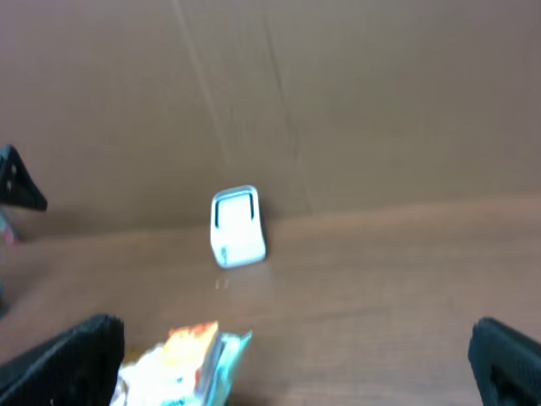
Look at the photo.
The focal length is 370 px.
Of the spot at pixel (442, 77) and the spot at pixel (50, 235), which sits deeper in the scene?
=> The spot at pixel (50, 235) sits farther back.
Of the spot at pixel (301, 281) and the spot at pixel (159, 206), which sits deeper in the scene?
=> The spot at pixel (159, 206) sits farther back.
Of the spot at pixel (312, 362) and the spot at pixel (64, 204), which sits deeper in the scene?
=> The spot at pixel (64, 204) sits farther back.
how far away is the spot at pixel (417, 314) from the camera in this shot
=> I'd estimate 45.3 cm.
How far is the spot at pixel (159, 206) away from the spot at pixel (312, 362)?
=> Just about 53.8 cm.
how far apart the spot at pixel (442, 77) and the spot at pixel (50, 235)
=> Best guess: 99.5 cm.
